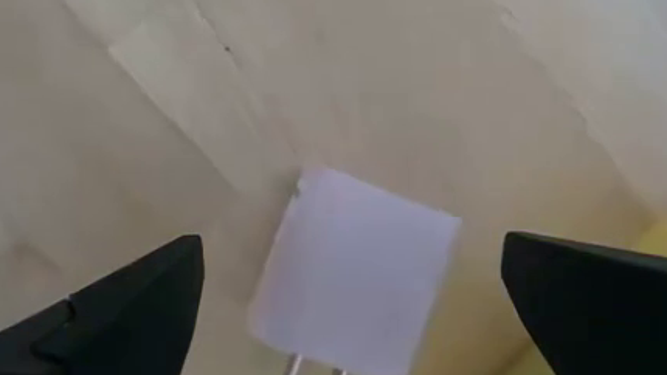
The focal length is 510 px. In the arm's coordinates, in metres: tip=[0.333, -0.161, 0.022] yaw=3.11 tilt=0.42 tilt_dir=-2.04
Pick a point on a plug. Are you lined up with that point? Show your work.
Plug: pixel (354, 275)
Going straight down, the gripper lands at: (326, 238)
Offset right in the picture ≈ 0.008 m
Offset up in the picture ≈ -0.011 m
Picture right, in the arm's axes = (cos(yaw), sin(yaw)) = (cos(3.11), sin(3.11)) = (-1.000, 0.032)
Picture up, in the arm's axes = (-sin(yaw), cos(yaw)) = (-0.032, -1.000)
Move = offset right * picture right + offset up * picture up = 0.008 * (-1.000, 0.032) + (-0.011) * (-0.032, -1.000) = (-0.008, 0.011) m
Goal = tip + move = (0.333, -0.161) + (-0.008, 0.011) = (0.325, -0.150) m
Length of the move = sqrt((-0.008)^2 + 0.011^2) = 0.014 m
Lined up (within 0.02 m)? 0.014 < 0.02, so yes
